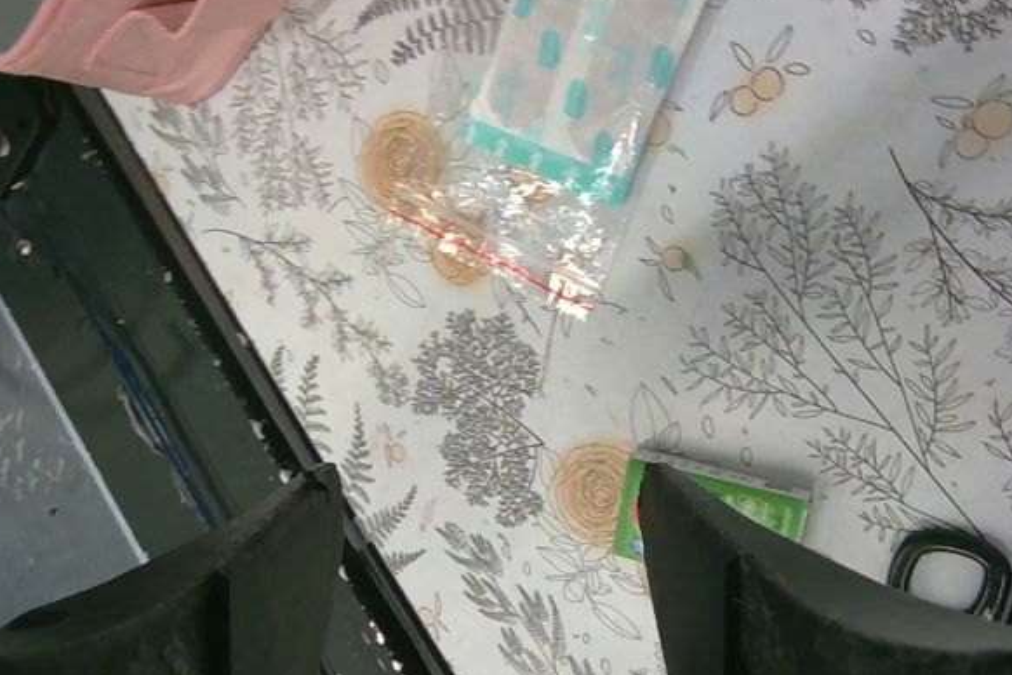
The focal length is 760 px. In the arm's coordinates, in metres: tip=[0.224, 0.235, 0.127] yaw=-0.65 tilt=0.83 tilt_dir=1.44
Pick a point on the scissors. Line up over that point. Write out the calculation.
Scissors: pixel (1011, 604)
Going straight down, the gripper lands at: (667, 379)
Gap right in the image ≈ 0.105 m
Gap up in the image ≈ -0.059 m
Image right, in the arm's axes = (cos(yaw), sin(yaw)) = (cos(-0.65), sin(-0.65)) = (0.796, -0.605)
Image up, in the arm's axes = (-sin(yaw), cos(yaw)) = (0.605, 0.796)
Move = gap right × image right + gap up × image up = 0.105 × (0.796, -0.605) + (-0.059) × (0.605, 0.796) = (0.048, -0.110) m
Goal = tip + move = (0.224, 0.235) + (0.048, -0.110) = (0.272, 0.125) m
Distance to move = √(0.048² + (-0.110)²) = 0.120 m
Lined up before moving (within 0.02 m)? 0.120 ≥ 0.02, so no
